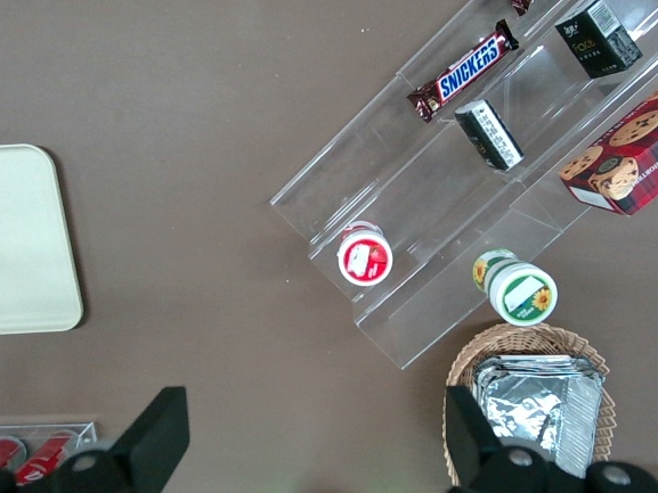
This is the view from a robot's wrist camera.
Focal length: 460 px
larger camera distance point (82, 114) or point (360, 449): Point (360, 449)
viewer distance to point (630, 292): 618 mm
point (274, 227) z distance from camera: 611 mm
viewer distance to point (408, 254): 601 mm
